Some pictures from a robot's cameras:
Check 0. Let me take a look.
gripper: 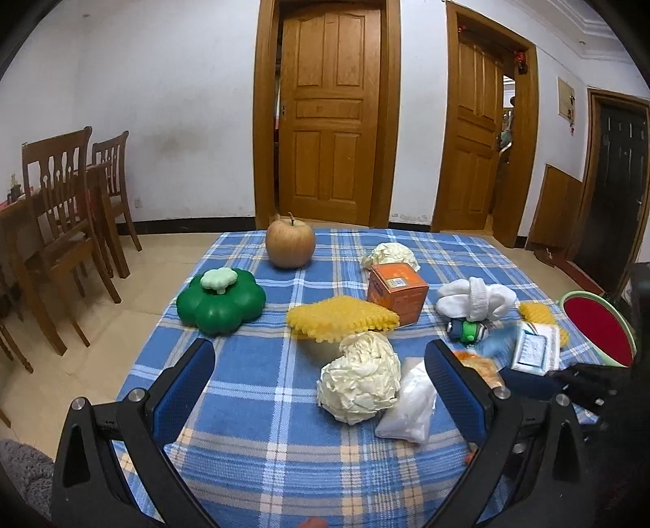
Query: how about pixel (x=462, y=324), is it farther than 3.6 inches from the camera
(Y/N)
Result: Y
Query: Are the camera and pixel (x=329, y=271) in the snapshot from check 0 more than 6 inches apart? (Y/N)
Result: Y
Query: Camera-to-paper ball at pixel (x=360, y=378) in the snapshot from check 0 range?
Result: 5.3 inches
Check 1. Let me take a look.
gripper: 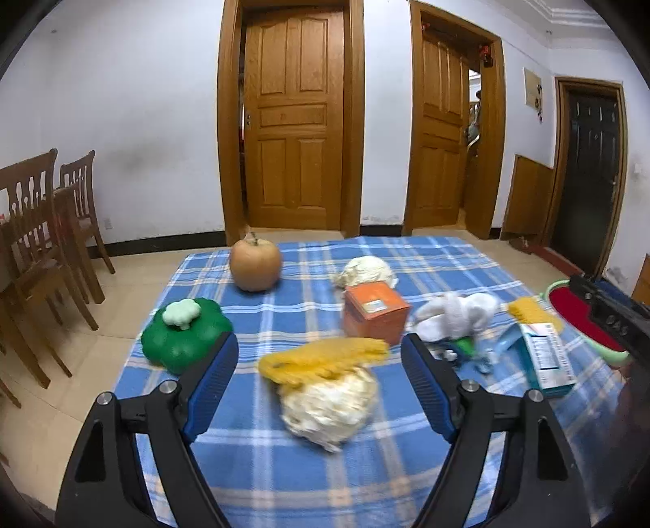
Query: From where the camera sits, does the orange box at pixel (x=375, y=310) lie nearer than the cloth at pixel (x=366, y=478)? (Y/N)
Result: N
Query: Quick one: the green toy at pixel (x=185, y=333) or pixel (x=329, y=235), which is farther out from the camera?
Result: pixel (x=329, y=235)
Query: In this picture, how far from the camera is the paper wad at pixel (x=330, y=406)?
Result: 4.9 inches
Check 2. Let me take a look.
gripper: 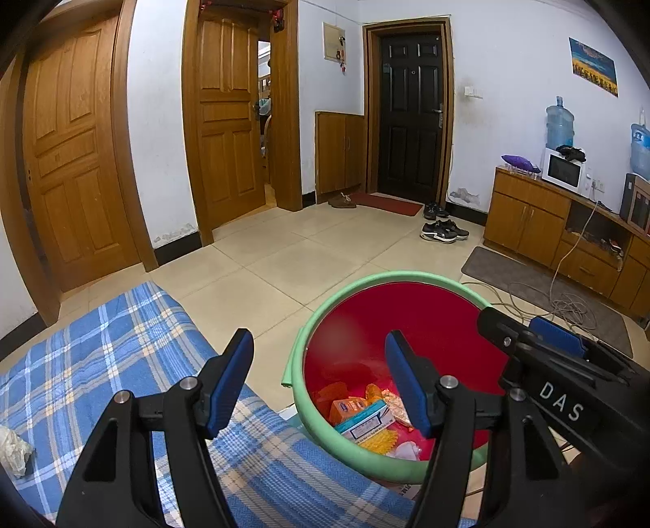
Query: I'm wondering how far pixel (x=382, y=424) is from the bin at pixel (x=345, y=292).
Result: 8.6 inches
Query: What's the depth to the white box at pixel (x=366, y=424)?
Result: 12.1 inches
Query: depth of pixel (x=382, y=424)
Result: 12.5 inches
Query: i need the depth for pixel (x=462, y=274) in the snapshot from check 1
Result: 13.5 inches
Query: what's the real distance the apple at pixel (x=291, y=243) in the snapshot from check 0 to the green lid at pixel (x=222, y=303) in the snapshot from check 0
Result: 4.8 inches
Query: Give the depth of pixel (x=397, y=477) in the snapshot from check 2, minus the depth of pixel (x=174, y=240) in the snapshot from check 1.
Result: -63.0 inches
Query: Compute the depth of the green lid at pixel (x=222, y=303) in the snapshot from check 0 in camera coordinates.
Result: 8.8 inches
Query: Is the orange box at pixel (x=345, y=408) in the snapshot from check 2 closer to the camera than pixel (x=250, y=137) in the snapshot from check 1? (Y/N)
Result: Y
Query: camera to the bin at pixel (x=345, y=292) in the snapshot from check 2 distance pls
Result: 11.4 inches
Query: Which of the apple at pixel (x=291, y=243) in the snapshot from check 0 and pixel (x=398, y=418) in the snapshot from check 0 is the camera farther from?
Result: the apple at pixel (x=291, y=243) in the snapshot from check 0
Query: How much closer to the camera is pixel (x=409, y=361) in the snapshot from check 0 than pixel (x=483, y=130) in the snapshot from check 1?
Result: 59.7 inches
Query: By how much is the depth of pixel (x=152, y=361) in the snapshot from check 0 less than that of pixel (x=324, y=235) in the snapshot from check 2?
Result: 61.2 inches
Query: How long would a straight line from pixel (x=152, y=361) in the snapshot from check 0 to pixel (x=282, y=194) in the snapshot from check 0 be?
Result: 81.1 inches
